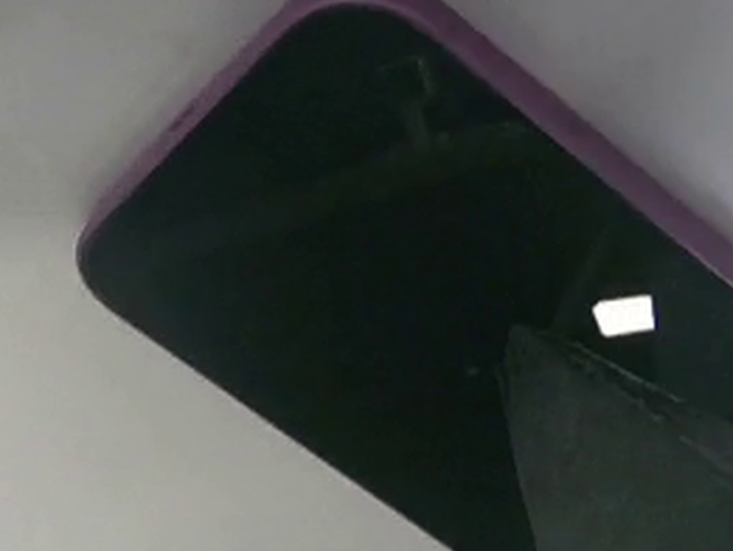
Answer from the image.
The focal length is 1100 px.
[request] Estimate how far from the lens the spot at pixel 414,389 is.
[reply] 7.0 inches
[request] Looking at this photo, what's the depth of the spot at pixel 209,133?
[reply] 5.8 inches
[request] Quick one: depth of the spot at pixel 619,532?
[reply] 4.6 inches
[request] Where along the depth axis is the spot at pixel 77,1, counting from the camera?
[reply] 5.6 inches
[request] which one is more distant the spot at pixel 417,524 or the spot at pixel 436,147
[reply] The spot at pixel 417,524
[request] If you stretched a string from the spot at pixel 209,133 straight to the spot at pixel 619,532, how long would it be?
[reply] 2.8 inches
